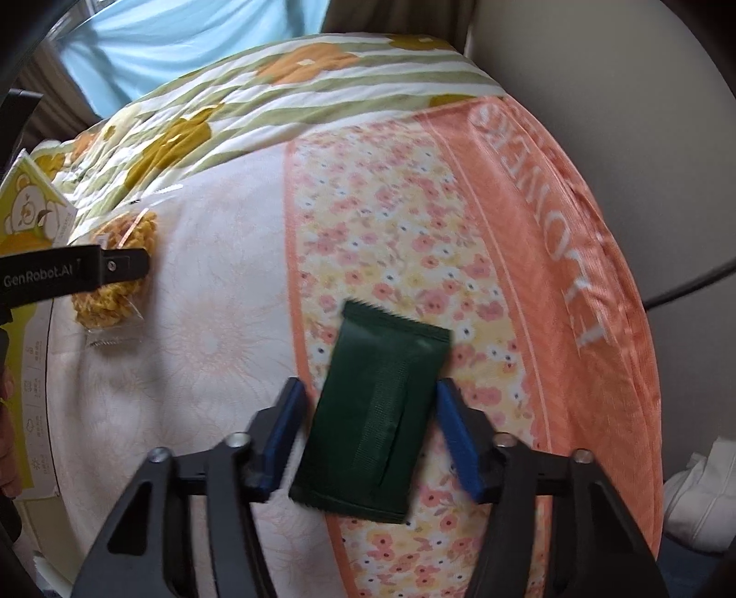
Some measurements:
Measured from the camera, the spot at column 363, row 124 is 182 millimetres away.
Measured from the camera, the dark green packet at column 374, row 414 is 107 millimetres away.
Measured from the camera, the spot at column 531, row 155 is 132 millimetres away.
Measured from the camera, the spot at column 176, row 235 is 148 millimetres away.
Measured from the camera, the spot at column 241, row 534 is 41 millimetres away.
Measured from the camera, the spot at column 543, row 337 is 123 millimetres away.
